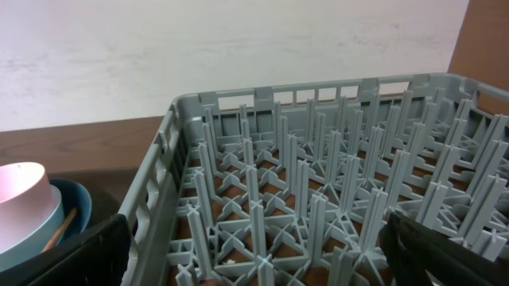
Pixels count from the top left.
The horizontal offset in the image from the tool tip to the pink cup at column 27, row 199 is 22.1 cm left.
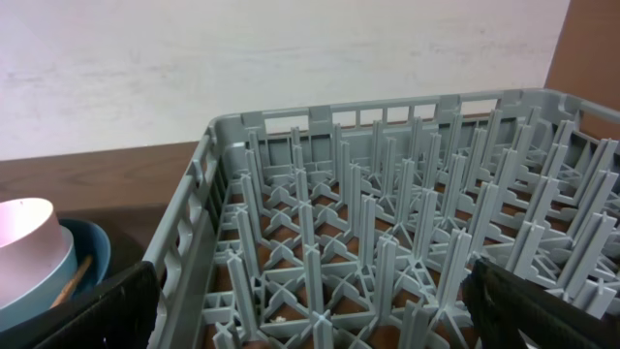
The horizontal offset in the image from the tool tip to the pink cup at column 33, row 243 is 22.1 cm left.
